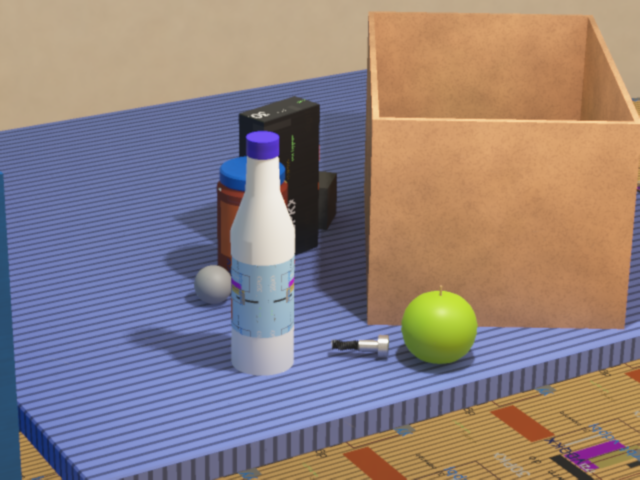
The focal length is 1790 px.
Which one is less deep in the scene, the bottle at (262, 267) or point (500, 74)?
The bottle at (262, 267)

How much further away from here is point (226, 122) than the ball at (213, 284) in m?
0.54 m

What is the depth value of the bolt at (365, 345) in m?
1.74 m

